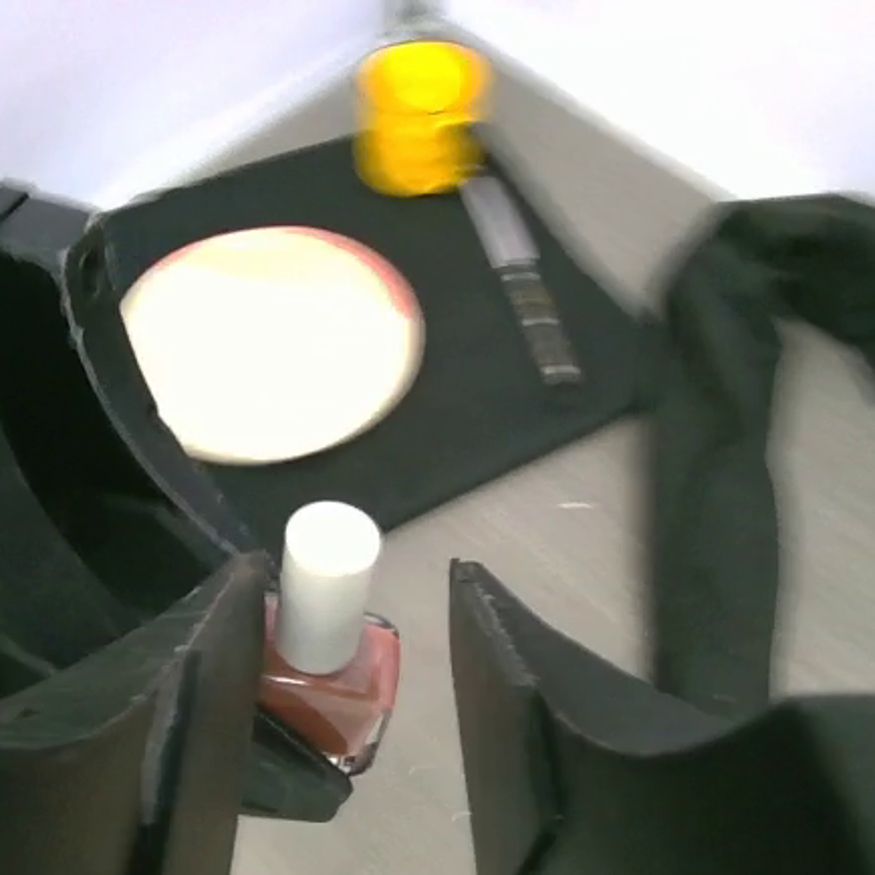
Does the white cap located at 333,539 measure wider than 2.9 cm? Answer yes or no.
no
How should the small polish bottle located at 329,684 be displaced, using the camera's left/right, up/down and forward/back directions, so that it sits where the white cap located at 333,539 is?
right: 0.2 cm; up: 2.9 cm; back: 2.0 cm
